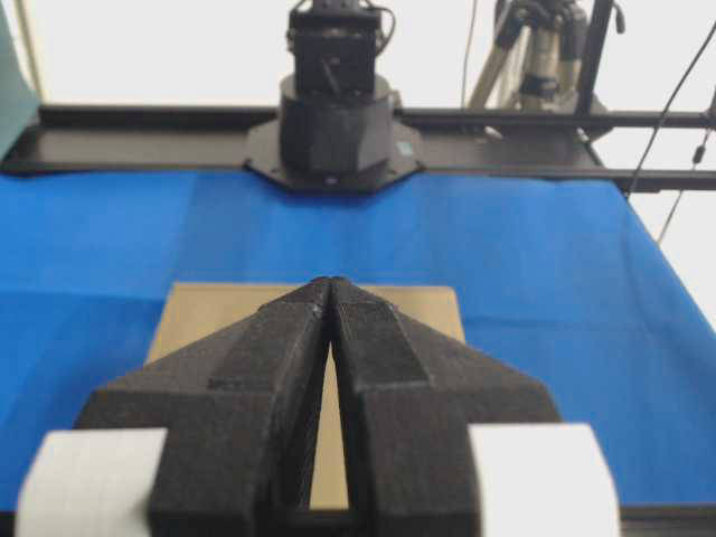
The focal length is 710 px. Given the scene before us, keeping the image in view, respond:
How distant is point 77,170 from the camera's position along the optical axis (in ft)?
2.772

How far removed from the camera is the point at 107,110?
94.9 centimetres

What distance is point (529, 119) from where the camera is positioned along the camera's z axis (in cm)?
96.3
